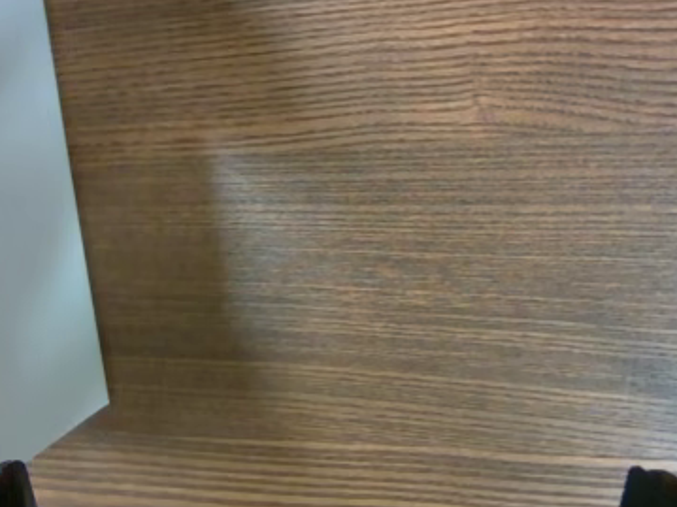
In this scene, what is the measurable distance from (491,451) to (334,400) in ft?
0.21

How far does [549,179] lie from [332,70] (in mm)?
85

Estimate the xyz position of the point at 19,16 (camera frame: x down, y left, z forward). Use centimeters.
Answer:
(-8.6, 11.6, 22.4)

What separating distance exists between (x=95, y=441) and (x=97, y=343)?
1.92 inches

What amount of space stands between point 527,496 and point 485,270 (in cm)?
9.1

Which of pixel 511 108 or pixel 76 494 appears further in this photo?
pixel 76 494

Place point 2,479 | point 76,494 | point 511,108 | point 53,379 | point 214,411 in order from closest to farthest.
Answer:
point 2,479, point 511,108, point 53,379, point 214,411, point 76,494

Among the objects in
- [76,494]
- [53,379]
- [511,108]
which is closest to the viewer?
[511,108]

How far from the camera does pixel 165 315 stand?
25.3 centimetres

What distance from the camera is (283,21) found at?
0.22 m

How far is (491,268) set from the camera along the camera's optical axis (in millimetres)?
220

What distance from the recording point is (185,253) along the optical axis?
246 millimetres

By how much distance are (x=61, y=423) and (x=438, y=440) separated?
14.6cm

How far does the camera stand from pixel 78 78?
0.795ft

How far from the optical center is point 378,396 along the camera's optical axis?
239 millimetres

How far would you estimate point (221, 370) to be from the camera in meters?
0.25

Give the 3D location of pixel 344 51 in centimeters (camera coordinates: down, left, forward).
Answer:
(-7.1, -0.2, 21.8)

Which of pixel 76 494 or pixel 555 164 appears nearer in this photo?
pixel 555 164

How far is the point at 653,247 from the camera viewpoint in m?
0.21

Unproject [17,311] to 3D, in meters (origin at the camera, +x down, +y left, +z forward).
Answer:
(0.021, 0.112, 0.214)

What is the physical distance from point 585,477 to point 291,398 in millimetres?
117

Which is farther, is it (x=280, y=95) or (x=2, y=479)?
(x=280, y=95)

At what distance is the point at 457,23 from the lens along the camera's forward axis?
208mm
